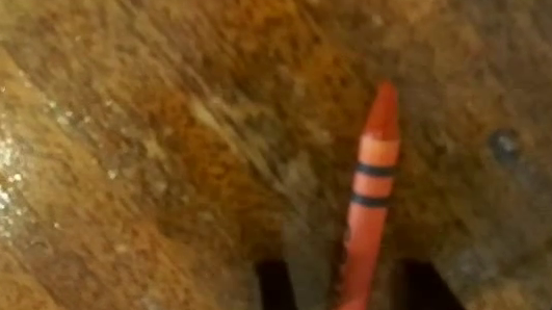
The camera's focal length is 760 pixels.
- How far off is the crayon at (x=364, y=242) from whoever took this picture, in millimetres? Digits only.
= 162
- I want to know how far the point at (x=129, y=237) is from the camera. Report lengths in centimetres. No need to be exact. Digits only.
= 16
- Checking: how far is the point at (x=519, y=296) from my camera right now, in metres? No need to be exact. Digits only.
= 0.18
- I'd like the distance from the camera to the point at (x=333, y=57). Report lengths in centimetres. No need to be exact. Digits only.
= 16
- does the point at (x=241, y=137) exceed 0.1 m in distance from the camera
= Yes.
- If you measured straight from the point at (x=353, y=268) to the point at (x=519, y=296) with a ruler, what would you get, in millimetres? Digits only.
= 41
